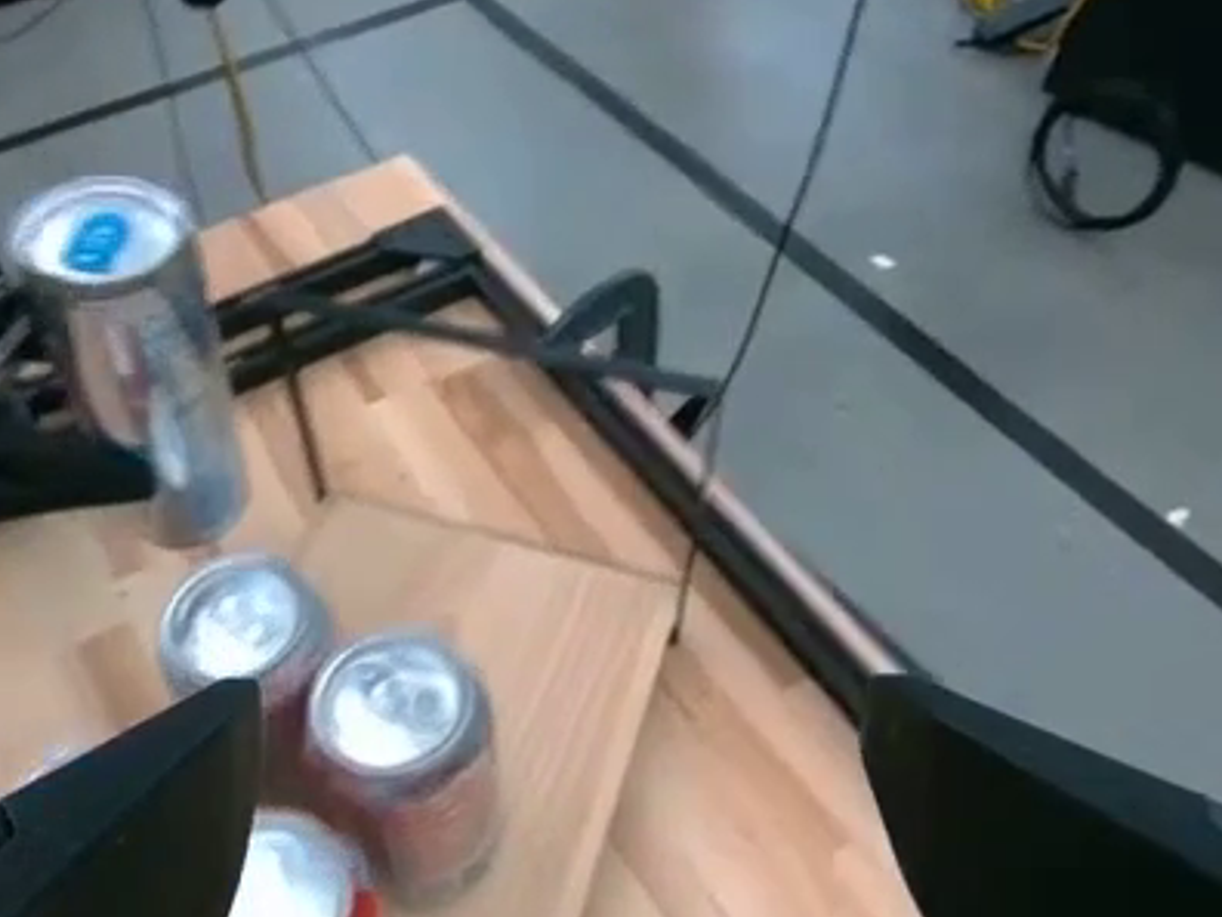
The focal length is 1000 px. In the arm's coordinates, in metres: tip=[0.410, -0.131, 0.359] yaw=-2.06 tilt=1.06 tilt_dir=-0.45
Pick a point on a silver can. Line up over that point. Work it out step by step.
Silver can: pixel (245, 625)
Spot straight below the gripper: below the image
Offset right in the image ≈ -0.108 m
Offset up in the image ≈ 0.145 m
Image right, in the arm's axes = (cos(yaw), sin(yaw)) = (cos(-2.06), sin(-2.06)) = (-0.470, -0.883)
Image up, in the arm's axes = (-sin(yaw), cos(yaw)) = (0.883, -0.470)
Move = offset right · image right + offset up · image up = -0.108 · (-0.470, -0.883) + 0.145 · (0.883, -0.470) = (0.179, 0.027) m
New position = tip + move = (0.410, -0.131) + (0.179, 0.027) = (0.589, -0.104) m
Length of the move = √(0.179² + 0.027²) = 0.181 m
Lined up before the move (within 0.02 m)? 0.181 ≥ 0.02, so no
